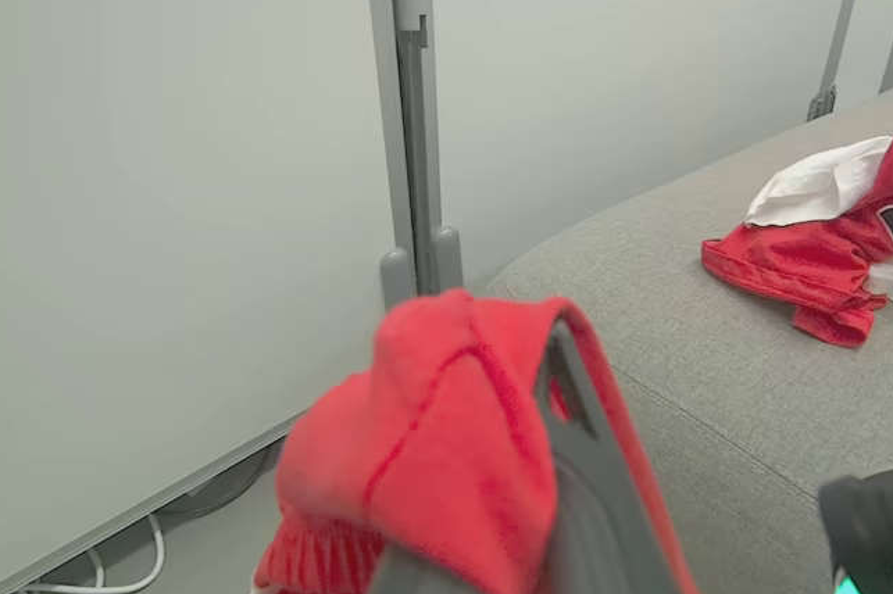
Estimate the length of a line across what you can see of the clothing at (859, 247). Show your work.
True size ≈ 12.4 cm
Endpoints: (840, 148), (873, 318)
Size in the image = √((873 − 840)² + (318 − 148)²) = 173 px
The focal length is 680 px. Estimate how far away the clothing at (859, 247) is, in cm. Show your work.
Depth = focal length × true size ÷ size in the image = 680 × 12.4 ÷ 173 = 48.7 cm
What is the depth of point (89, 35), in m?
0.493
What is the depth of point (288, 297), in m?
0.716
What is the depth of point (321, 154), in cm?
67.8
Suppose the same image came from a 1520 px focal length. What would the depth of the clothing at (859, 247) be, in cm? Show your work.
Depth = focal length × true size ÷ size in the image = 1520 × 12.4 ÷ 173 = 108.9 cm
